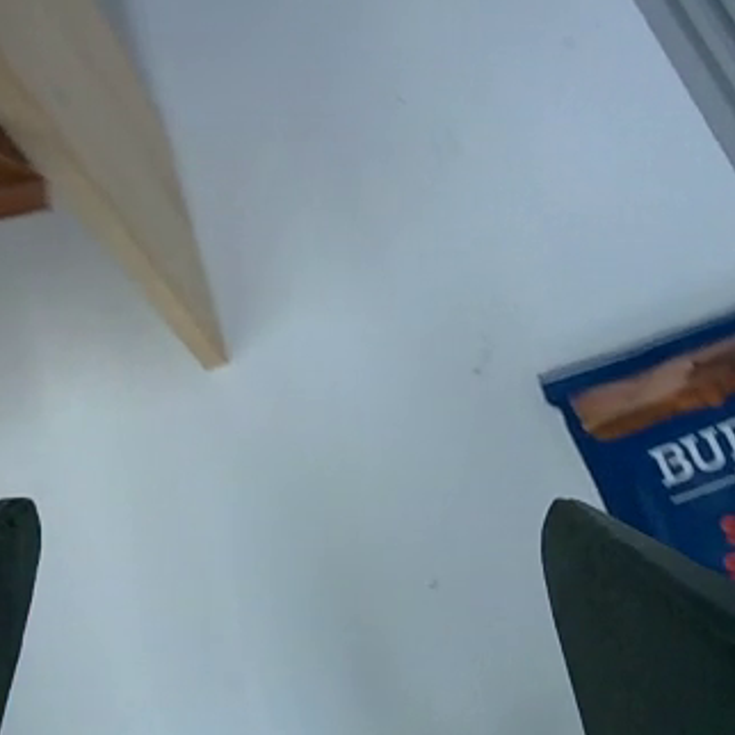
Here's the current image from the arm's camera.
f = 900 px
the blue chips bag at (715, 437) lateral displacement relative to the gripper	Right: 0.210 meters.
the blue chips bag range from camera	0.440 meters.
